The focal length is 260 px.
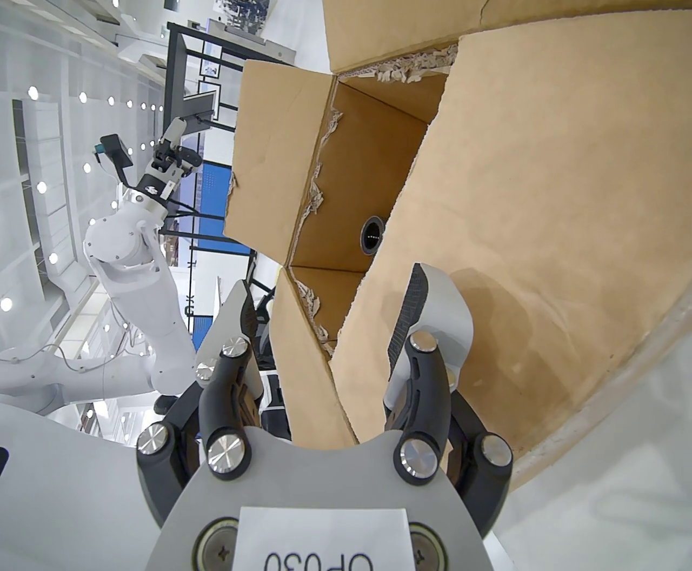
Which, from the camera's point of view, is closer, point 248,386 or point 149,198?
point 248,386

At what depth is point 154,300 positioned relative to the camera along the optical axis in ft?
1.542

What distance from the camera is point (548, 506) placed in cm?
19.2

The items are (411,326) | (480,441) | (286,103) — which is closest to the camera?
(480,441)

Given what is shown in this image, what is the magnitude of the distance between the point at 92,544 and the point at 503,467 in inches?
18.66

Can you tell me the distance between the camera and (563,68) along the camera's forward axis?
0.256 feet

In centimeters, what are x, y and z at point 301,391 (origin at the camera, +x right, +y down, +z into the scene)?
(-3.3, 11.3, 26.0)

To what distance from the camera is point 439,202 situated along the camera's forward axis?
5.01 inches

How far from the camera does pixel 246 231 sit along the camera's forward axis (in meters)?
0.396

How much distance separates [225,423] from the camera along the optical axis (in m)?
0.064

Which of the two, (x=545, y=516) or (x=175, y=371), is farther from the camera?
(x=175, y=371)

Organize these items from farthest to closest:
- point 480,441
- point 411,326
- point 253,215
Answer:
point 253,215
point 411,326
point 480,441

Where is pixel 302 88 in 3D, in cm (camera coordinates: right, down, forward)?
(-3.3, -20.5, 27.1)

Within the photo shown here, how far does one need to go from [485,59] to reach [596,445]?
26.0cm

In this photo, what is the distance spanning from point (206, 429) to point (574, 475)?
272 millimetres

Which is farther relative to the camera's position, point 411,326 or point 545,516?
point 545,516

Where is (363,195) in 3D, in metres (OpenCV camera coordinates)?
(0.038, -0.108, 0.333)

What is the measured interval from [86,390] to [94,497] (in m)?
0.247

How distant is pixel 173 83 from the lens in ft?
2.898

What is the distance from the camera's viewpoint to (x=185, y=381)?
1.795 ft

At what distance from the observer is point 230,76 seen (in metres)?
2.827

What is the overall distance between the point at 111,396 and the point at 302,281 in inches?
19.81

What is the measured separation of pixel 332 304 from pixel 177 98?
3.807ft
